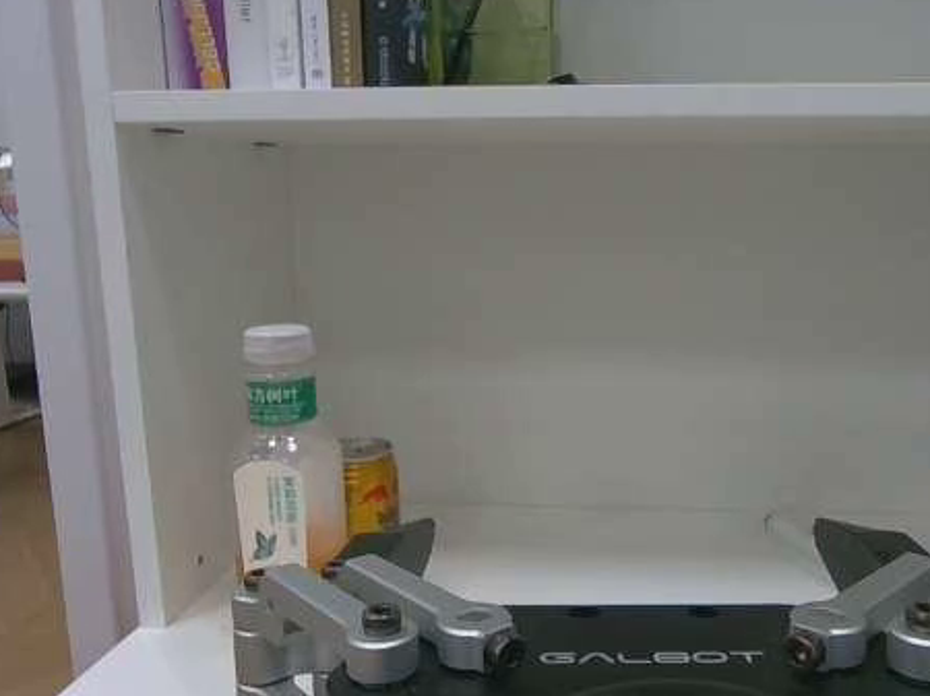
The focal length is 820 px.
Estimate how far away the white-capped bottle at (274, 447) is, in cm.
48.0
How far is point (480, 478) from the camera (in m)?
0.756
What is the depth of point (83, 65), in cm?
47.5
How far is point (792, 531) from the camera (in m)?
0.668
